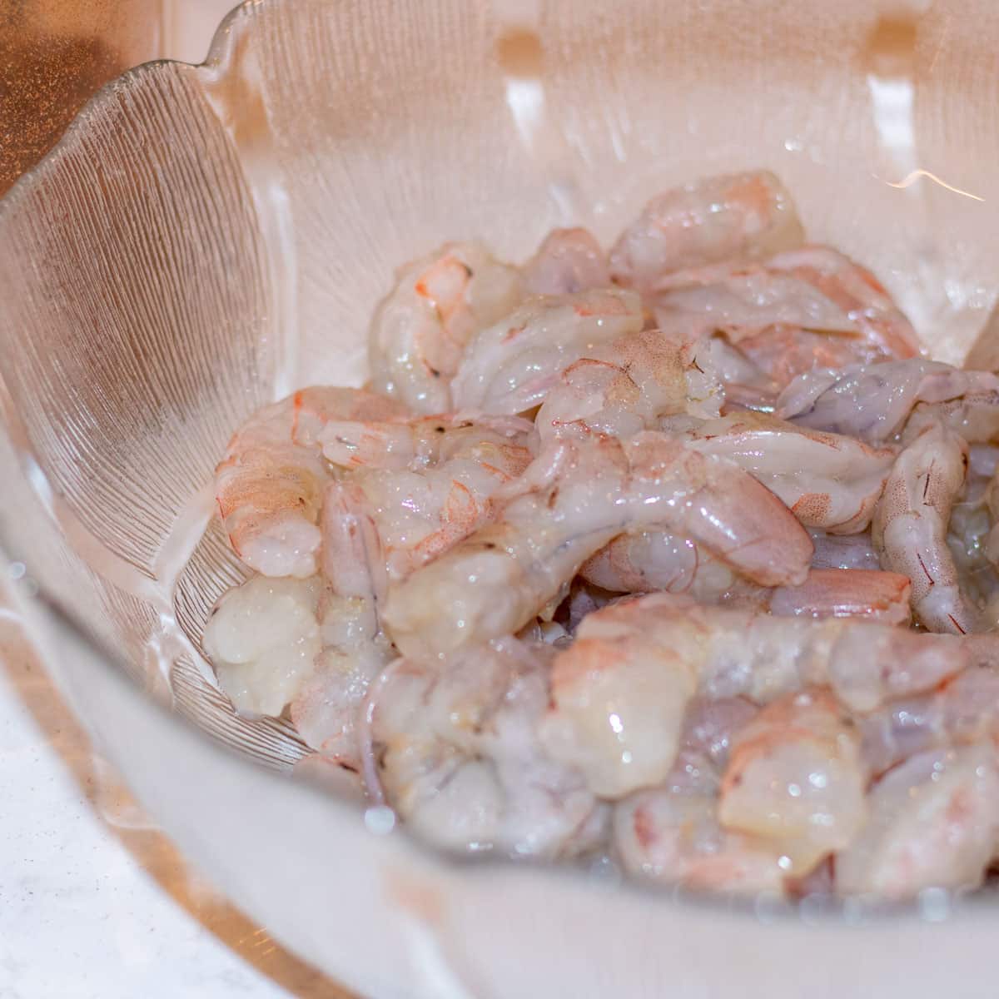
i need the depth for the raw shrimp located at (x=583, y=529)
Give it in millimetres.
316 mm.
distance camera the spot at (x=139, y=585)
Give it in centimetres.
35.4 cm.
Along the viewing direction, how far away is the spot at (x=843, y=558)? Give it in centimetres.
35.6 cm.
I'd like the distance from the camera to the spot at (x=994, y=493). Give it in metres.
0.365 m.
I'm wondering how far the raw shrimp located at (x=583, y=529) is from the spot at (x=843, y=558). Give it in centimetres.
6.6 cm.
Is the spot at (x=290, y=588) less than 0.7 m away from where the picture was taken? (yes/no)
Yes.
